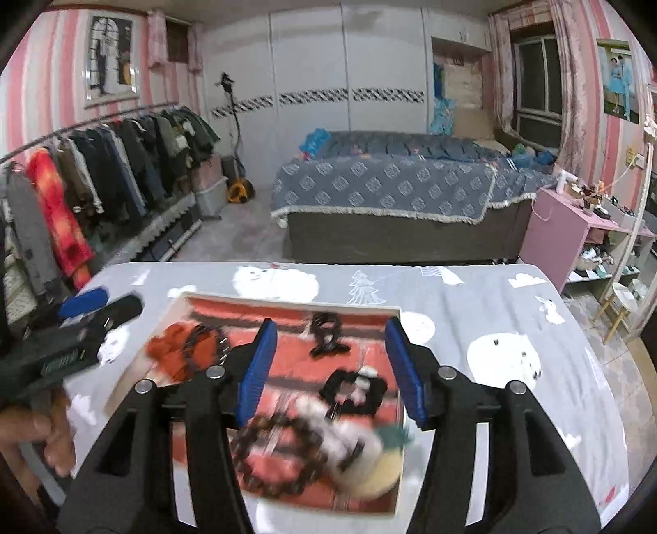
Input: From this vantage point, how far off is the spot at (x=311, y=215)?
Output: 4.7ft
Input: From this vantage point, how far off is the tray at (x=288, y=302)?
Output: 1.1ft
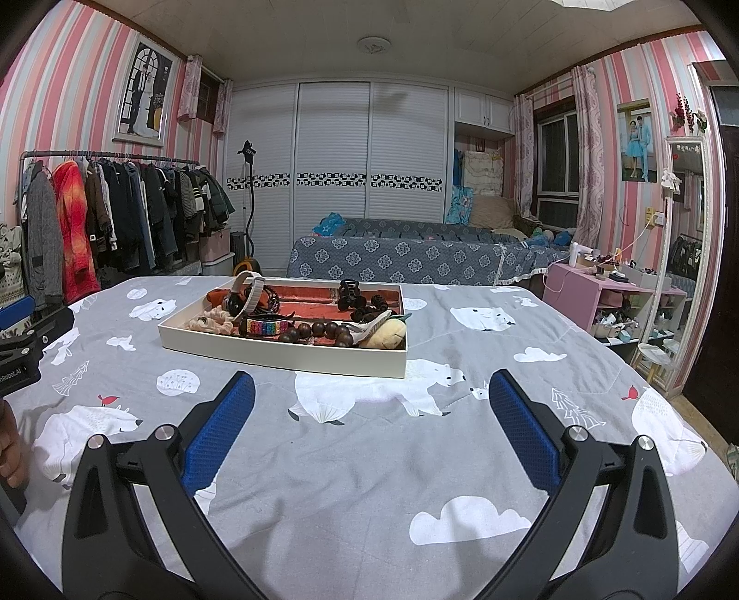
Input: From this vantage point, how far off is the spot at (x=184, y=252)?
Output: 7.1ft
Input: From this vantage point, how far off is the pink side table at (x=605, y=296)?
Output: 4.3ft
